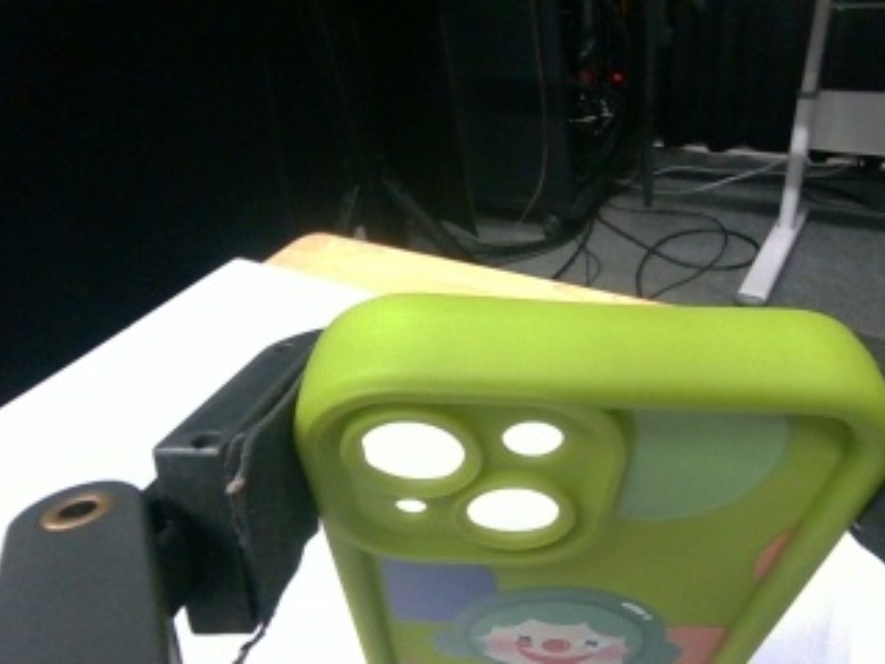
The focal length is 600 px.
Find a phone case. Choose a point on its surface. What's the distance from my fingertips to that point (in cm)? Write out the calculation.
Where the fingertips would meet: pixel (563, 365), depth ≈ 11.2 cm
Phone case: pixel (595, 468), depth ≈ 7.4 cm
Forward = object depth − fingertip depth = 7.4 − 11.2 = -3.8 cm
Right of the fingertips ≈ 0.1 cm
Down from the fingertips ≈ 1.0 cm
Distance = √(forward² + right² + down²) = √((-3.8)² + 0.1² + 1.0²) = 3.9 cm
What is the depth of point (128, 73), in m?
1.071
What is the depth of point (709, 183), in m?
1.971
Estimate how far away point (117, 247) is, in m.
1.111
